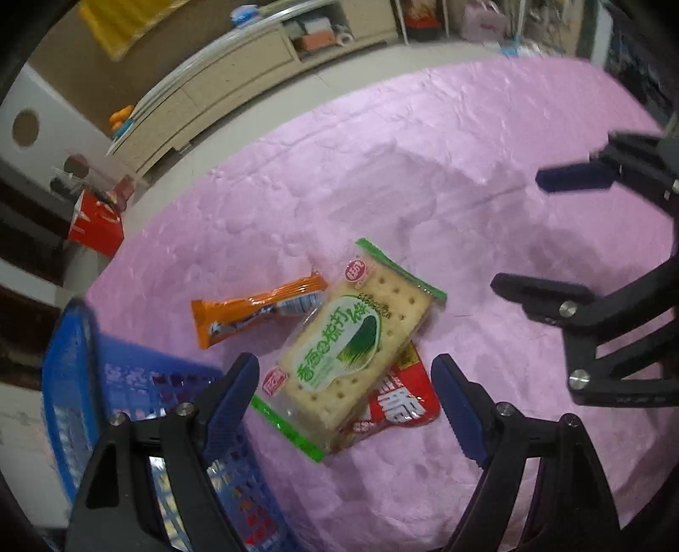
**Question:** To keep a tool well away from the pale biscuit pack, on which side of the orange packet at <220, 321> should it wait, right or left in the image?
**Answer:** left

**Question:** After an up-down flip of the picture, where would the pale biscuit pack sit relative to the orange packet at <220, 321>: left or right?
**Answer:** right

